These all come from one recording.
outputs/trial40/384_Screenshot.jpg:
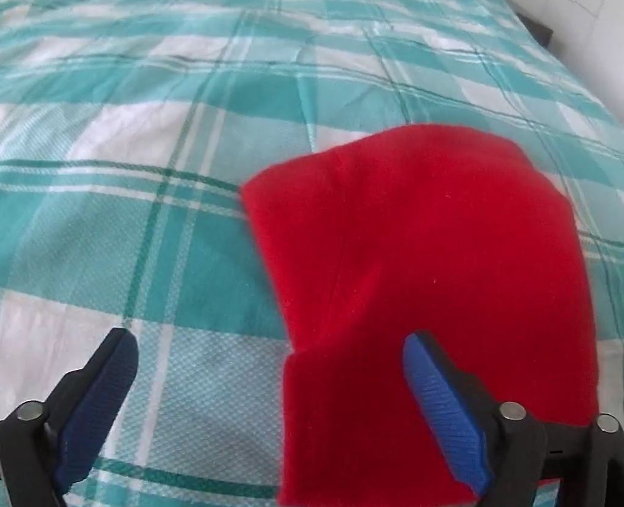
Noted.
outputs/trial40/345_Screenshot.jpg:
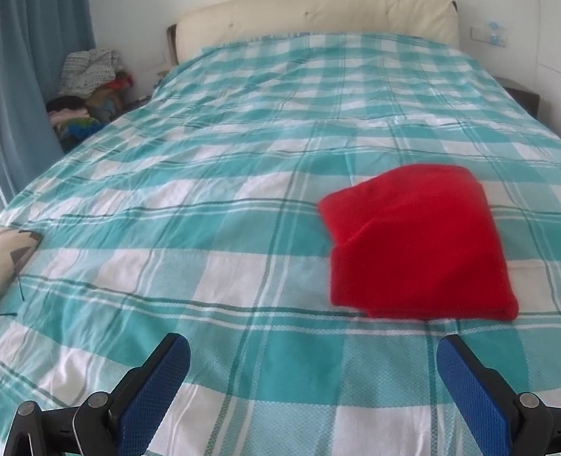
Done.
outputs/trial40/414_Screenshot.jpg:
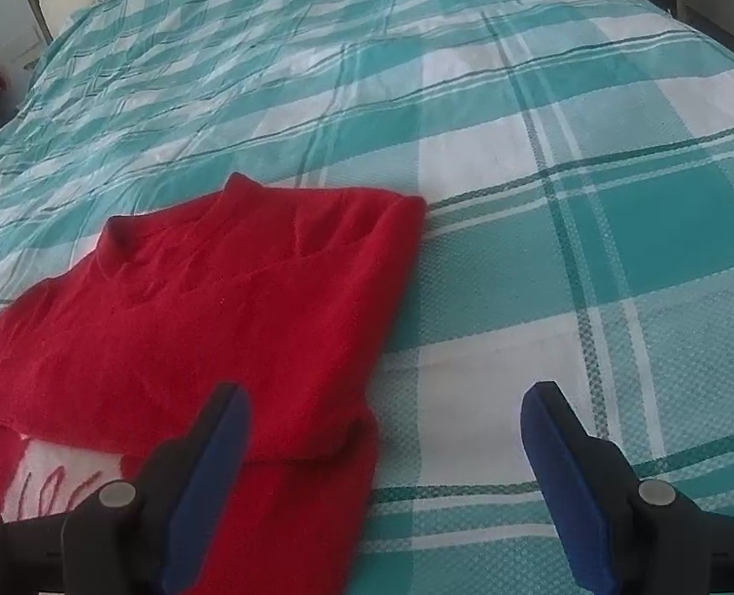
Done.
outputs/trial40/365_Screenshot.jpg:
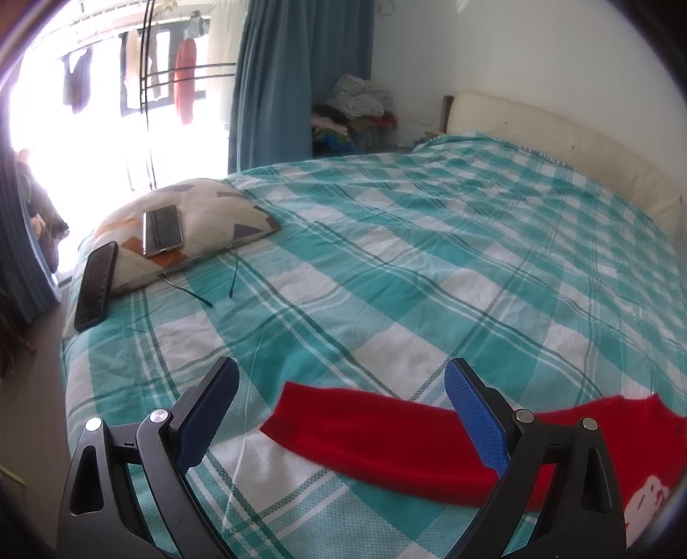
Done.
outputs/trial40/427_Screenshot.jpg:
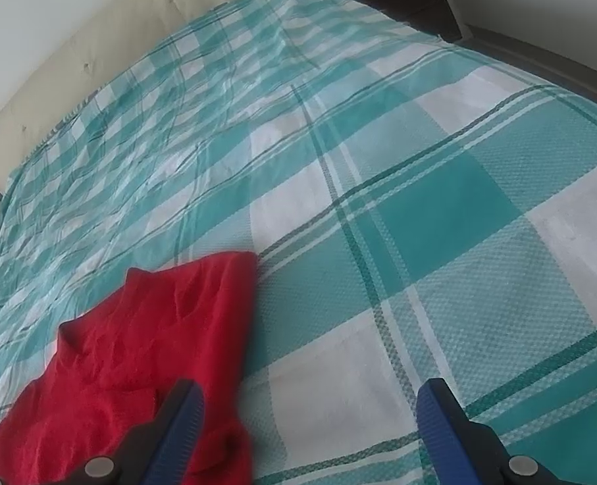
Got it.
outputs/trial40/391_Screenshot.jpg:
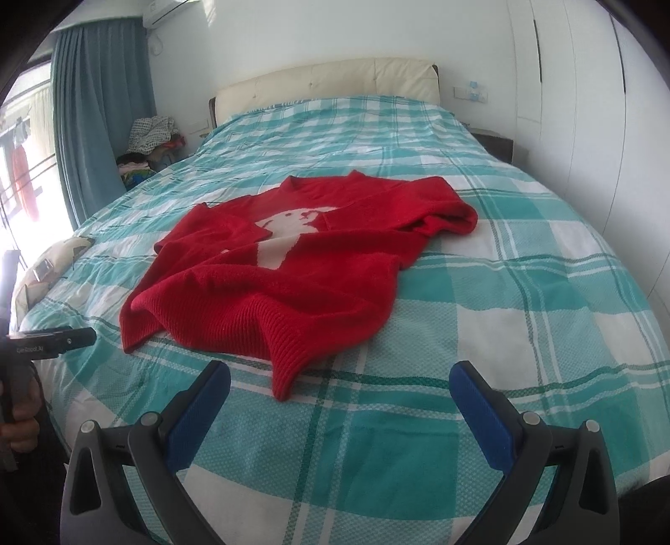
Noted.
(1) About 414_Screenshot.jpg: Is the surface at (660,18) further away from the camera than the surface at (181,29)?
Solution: No.
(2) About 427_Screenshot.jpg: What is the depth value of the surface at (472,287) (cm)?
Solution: About 19 centimeters from the camera.
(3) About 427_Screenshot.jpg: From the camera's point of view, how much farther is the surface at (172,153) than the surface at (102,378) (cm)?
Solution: The surface at (172,153) is 40 centimeters farther back.
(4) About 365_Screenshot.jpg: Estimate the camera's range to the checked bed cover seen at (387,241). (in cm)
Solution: Roughly 45 centimeters.
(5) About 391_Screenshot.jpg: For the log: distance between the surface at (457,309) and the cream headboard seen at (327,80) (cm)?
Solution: That's roughly 171 centimeters.
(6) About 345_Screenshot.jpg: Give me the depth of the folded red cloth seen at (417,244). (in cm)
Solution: 28 centimeters from the camera.
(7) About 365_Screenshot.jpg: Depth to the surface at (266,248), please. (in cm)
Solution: It's 44 centimeters away.
